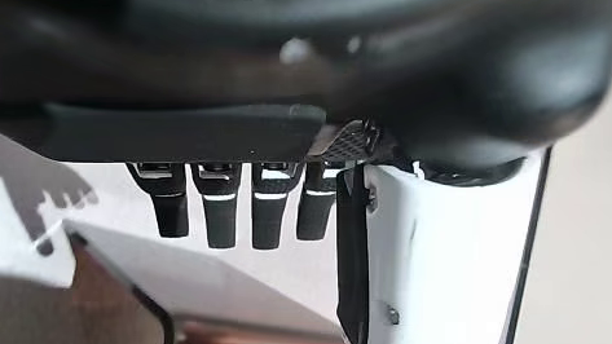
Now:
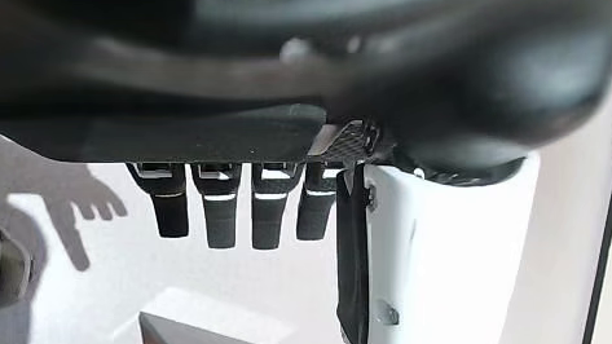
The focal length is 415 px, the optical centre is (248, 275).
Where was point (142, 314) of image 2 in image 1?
[66, 221]
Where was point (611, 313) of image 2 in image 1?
[552, 214]
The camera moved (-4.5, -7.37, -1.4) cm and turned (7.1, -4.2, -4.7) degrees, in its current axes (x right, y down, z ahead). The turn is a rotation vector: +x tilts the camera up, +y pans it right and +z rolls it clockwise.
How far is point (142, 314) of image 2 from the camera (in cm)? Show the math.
Match in image 1: (66, 221)
Lens distortion: small
Without the rotation = (66, 221) rotated by (-7.1, 4.2, 4.7) degrees = (106, 261)
Parallax in y = 261 − 314 = -53 px
Pixels from centre = 261 − 275 = -14 px
Depth = (focal length × move down − pixels from centre × move ahead) / parallax = (415 × (-7.37) − (-14) × (-1.4)) / (-53) = (-3058.55 − 19.6) / (-53) = -3078.15 / (-53) = 58.1 cm
